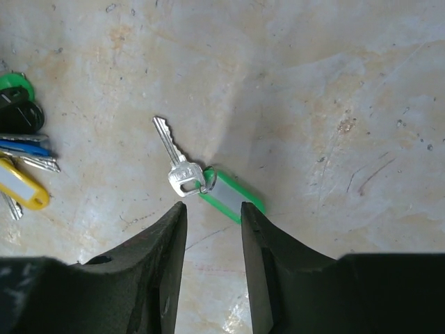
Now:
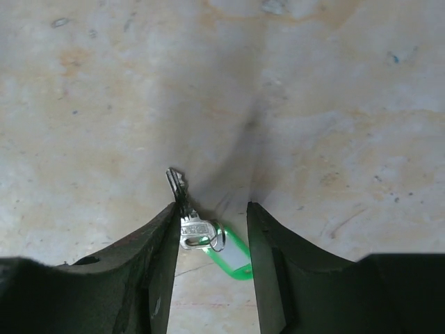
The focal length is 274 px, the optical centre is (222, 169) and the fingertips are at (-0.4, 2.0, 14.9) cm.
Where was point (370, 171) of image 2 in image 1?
[391, 115]
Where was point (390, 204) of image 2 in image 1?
[422, 153]
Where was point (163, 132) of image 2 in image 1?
[187, 89]
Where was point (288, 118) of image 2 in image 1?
[296, 65]
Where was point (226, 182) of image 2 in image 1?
[245, 134]
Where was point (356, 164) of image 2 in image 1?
[374, 108]
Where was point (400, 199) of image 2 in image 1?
[434, 146]
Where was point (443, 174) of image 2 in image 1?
out of view
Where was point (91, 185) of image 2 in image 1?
[133, 143]
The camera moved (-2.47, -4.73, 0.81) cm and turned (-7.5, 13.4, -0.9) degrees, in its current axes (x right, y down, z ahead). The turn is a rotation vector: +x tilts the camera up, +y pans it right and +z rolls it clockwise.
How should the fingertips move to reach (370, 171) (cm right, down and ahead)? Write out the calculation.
Same point in image 1: (391, 115)
Lens distortion: small
Without the rotation = (391, 115) rotated by (7.5, -13.4, 0.9) degrees = (317, 86)
Disparity in y = 86 − 171 = -85 px
Pixels from centre = 86 − 169 = -83 px
Depth = (focal length × move down − pixels from centre × move ahead) ÷ disparity = (274 × (-4.73) − (-83) × 0.81) ÷ (-85) = (-1296.02 − (-67.23)) ÷ (-85) = -1228.79 ÷ (-85) = 14.5 cm
Right of the camera ≈ 8.0 cm
Down from the camera ≈ 0.1 cm
Offset = (right, down, depth) − fingertips = (8.0, 0.1, 14.5) − (-0.4, 2.0, 14.9) = (8.4, -1.9, -0.4) cm
Between the fingers? no
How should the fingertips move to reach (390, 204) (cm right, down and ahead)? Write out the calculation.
Same point in image 1: (422, 153)
Lens distortion: small
Without the rotation = (422, 153) rotated by (7.5, -13.4, 0.9) degrees = (339, 123)
Disparity in y = 123 − 204 = -81 px
Pixels from centre = 123 − 169 = -46 px
Depth = (focal length × move down − pixels from centre × move ahead) ÷ disparity = (274 × (-4.73) − (-46) × 0.81) ÷ (-81) = (-1296.02 − (-37.26)) ÷ (-81) = -1258.76 ÷ (-81) = 15.5 cm
Right of the camera ≈ 9.6 cm
Down from the camera ≈ 2.1 cm
Offset = (right, down, depth) − fingertips = (9.6, 2.1, 15.5) − (-0.4, 2.0, 14.9) = (10.0, 0.1, 0.6) cm
Between the fingers? no
